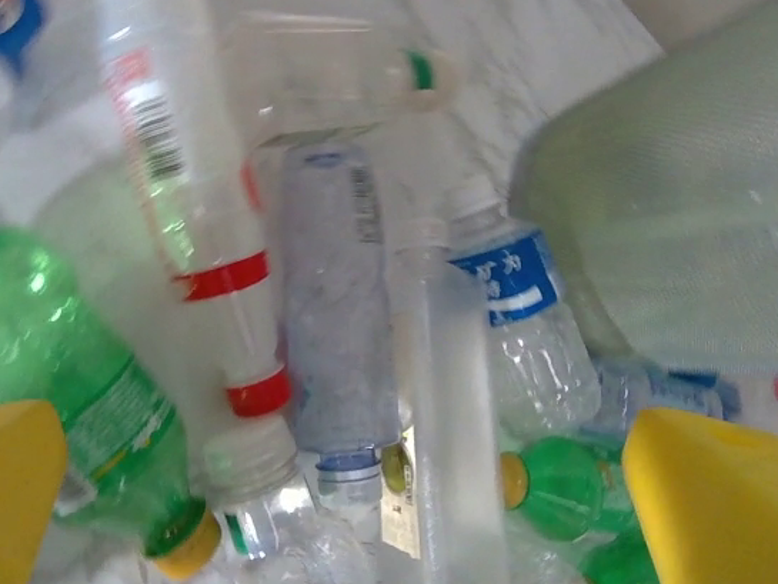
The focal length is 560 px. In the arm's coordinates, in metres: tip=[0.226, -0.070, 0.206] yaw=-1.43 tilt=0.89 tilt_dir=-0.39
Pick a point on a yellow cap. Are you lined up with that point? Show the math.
Yellow cap: pixel (192, 554)
Where the gripper would land if it went straight down: (146, 401)
Offset right in the image ≈ 0.028 m
Offset up in the image ≈ -0.064 m
Image right, in the arm's axes = (cos(yaw), sin(yaw)) = (cos(-1.43), sin(-1.43)) = (0.140, -0.990)
Image up, in the arm's axes = (-sin(yaw), cos(yaw)) = (0.990, 0.140)
Move = offset right × image right + offset up × image up = 0.028 × (0.140, -0.990) + (-0.064) × (0.990, 0.140) = (-0.059, -0.037) m
Goal = tip + move = (0.226, -0.070) + (-0.059, -0.037) = (0.167, -0.107) m
Distance to move = √((-0.059)² + (-0.037)²) = 0.070 m
Lined up (within 0.02 m)? 0.070 ≥ 0.02, so no
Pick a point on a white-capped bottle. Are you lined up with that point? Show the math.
White-capped bottle: pixel (157, 36)
Where the gripper would land if it went straight down: (146, 401)
Offset right in the image ≈ -0.010 m
Offset up in the image ≈ 0.151 m
Image right, in the arm's axes = (cos(yaw), sin(yaw)) = (cos(-1.43), sin(-1.43)) = (0.140, -0.990)
Image up, in the arm's axes = (-sin(yaw), cos(yaw)) = (0.990, 0.140)
Move = offset right × image right + offset up × image up = -0.010 × (0.140, -0.990) + 0.151 × (0.990, 0.140) = (0.148, 0.031) m
Goal = tip + move = (0.226, -0.070) + (0.148, 0.031) = (0.374, -0.039) m
Distance to move = √(0.148² + 0.031²) = 0.151 m
Lined up (within 0.02 m)? 0.151 ≥ 0.02, so no
